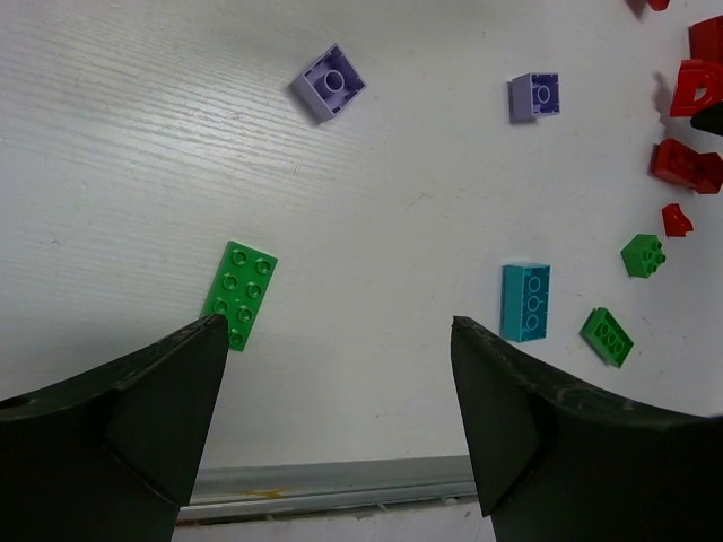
<question>Say the depth of the spot at (298, 413). Measure in inches.</question>
<answer>about 12.3 inches</answer>
<question>Say the depth of the green lego @ (240, 295). Measure in inches.</question>
<answer>about 10.9 inches</answer>
<question>Say the depth of the cyan lego @ (525, 302). Measure in inches.</question>
<answer>about 14.4 inches</answer>
<question>Say the depth of the spot at (243, 35). Measure in inches.</question>
<answer>about 10.4 inches</answer>
